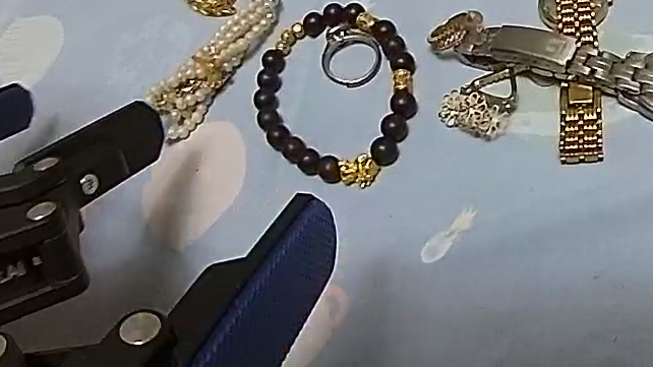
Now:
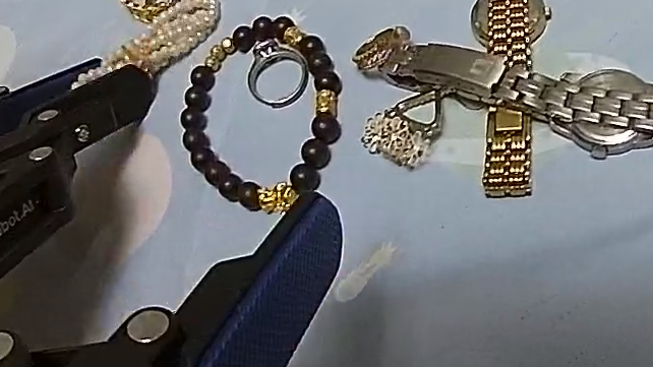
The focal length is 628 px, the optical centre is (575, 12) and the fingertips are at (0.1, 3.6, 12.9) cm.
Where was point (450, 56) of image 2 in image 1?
[524, 36]
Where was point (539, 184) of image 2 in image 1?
[610, 151]
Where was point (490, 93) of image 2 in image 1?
[563, 69]
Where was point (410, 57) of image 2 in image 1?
[485, 37]
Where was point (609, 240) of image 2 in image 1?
out of view
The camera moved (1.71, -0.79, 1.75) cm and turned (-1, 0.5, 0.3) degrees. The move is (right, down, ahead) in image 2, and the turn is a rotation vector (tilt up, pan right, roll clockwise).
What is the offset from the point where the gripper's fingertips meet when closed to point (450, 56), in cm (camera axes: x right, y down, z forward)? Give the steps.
In image 1: (524, 36)
Lens distortion: small
With the camera's turn undone = (524, 36) rotated by (1, -0.5, -0.3) degrees = (519, 25)
Disparity in x = 519 - 450 = 69 px
Pixels from centre = 519 - 575 = -56 px
Depth = (focal length * move right - pixels from centre * move ahead) / disparity = (628 * 1.71 - (-56) * 1.75) / 69 = (1073.88 - (-98)) / 69 = 1171.88 / 69 = 17.0 cm
Right of the camera = (x - centre x) * depth / focal length = (450 - 575) * 17.0 / 628 = -3.4 cm
Down from the camera = (y - centre y) * depth / focal length = (56 - 12) * 17.0 / 628 = 1.2 cm
From the fingertips = (right, down, depth) - fingertips = (-3.4, 1.2, 17.0) - (0.1, 3.6, 12.9) = (-3.5, -2.4, 4.1) cm
Would the fingertips close on that exact spot? no
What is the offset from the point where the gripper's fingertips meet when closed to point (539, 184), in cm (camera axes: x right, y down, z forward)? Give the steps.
In image 1: (610, 151)
Lens distortion: small
With the camera's turn undone = (610, 151) rotated by (1, -0.5, -0.3) degrees = (605, 139)
Disparity in x = 605 - 539 = 66 px
Pixels from centre = 605 - 575 = 30 px
Depth = (focal length * move right - pixels from centre * move ahead) / disparity = (628 * 1.71 - 30 * 1.75) / 66 = (1073.88 - 52.5) / 66 = 1021.38 / 66 = 15.5 cm
Right of the camera: about -0.9 cm
Down from the camera: about 4.4 cm
From the fingertips = (right, down, depth) - fingertips = (-0.9, 4.4, 15.5) - (0.1, 3.6, 12.9) = (-1.0, 0.8, 2.6) cm
Would the fingertips close on that exact spot? no
